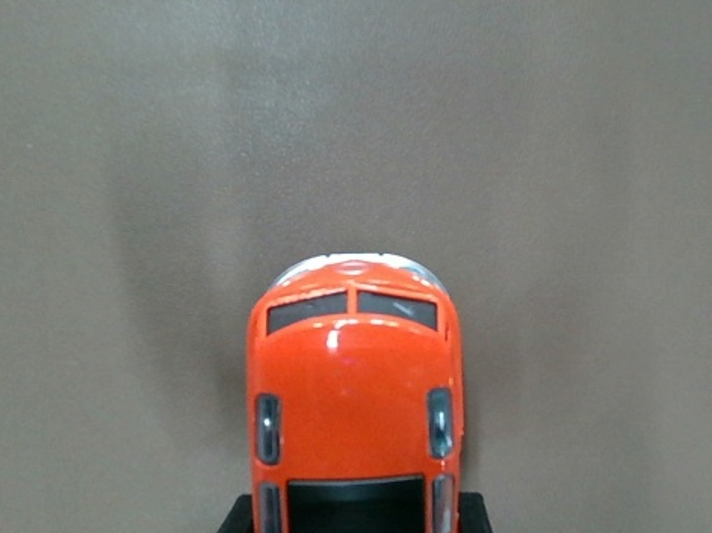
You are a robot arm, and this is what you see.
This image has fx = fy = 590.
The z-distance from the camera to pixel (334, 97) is 16.3 cm.
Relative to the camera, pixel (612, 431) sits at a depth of 16.5 cm.
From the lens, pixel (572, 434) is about 16.5 cm away.
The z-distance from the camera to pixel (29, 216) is 16.4 cm.
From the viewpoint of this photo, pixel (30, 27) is 16.3 cm away.
